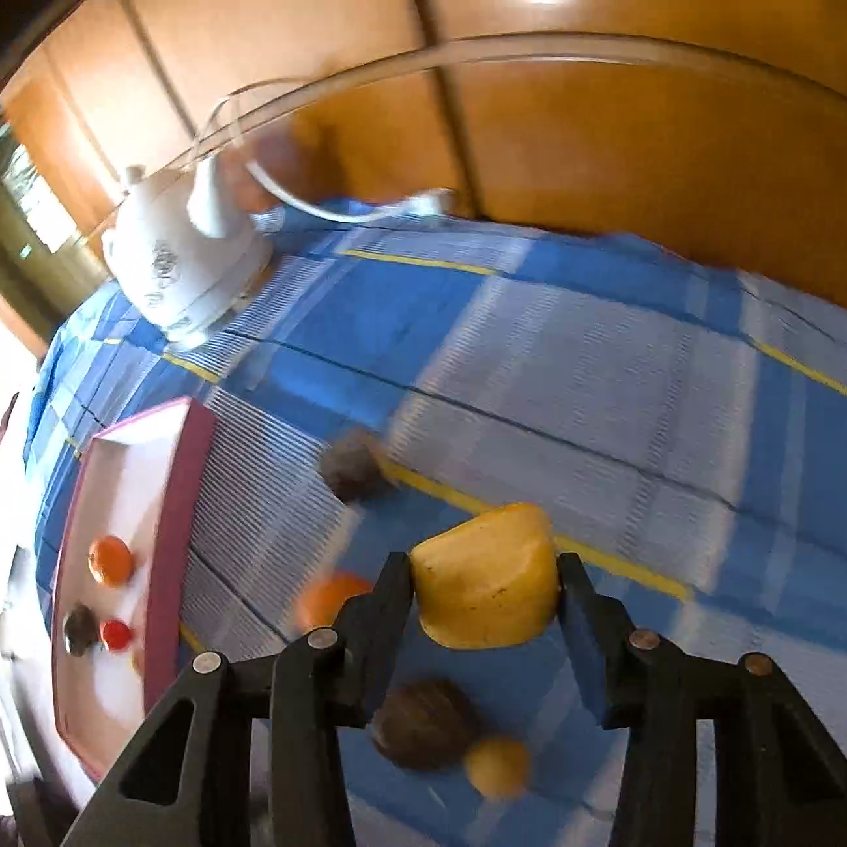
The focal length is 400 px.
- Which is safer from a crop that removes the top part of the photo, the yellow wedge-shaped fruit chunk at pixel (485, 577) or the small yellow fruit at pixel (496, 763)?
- The small yellow fruit
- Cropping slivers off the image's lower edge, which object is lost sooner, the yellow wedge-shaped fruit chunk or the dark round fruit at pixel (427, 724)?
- The dark round fruit
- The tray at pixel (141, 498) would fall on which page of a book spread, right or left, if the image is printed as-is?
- Left
